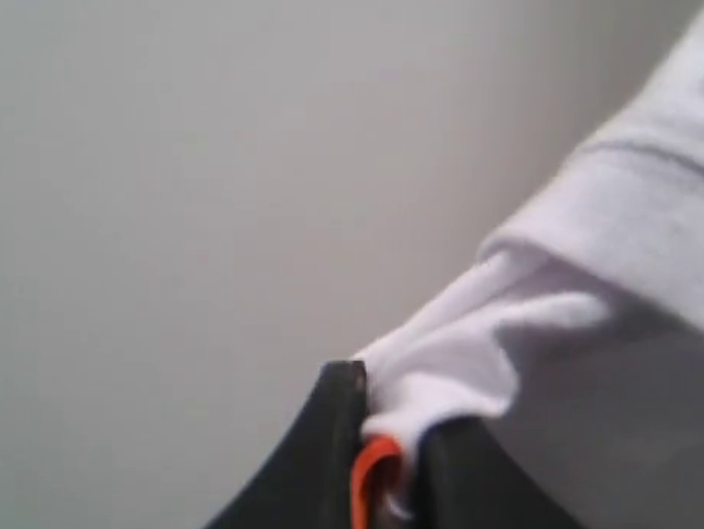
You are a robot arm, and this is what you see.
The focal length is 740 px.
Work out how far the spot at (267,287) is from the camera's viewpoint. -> 57.0 centimetres
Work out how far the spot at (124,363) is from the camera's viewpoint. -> 54.5 centimetres
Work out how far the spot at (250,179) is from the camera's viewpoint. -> 60.0 centimetres
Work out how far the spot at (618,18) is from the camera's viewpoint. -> 59.6 centimetres
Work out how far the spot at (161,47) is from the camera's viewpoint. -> 56.3 centimetres
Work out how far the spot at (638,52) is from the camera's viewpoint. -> 61.0 centimetres
